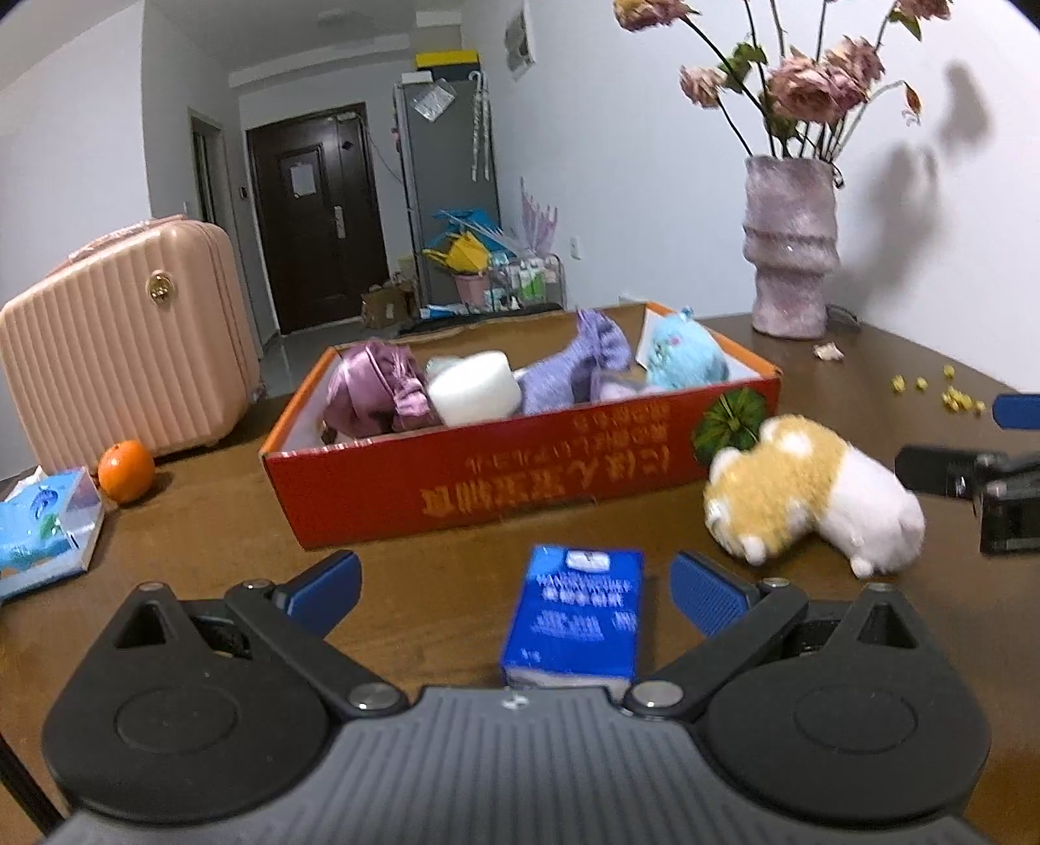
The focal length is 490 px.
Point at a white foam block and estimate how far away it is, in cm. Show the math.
Position in the image: (474, 386)
Edge pixels: (427, 394), (516, 381)
Size in the image = √((516 - 427)² + (394 - 381)²) = 90 px
True size ≈ 6.2 cm
Depth = focal length × true size / size in the image = 490 × 6.2 / 90 = 33.8 cm
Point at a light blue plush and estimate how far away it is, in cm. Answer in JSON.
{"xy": [683, 354], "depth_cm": 34.5}
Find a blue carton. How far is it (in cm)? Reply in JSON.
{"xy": [576, 617], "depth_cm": 19.3}
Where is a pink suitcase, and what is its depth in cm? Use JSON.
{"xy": [123, 331], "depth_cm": 35.2}
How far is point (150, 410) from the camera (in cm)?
39.2
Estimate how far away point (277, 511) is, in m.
0.332
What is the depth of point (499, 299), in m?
2.259
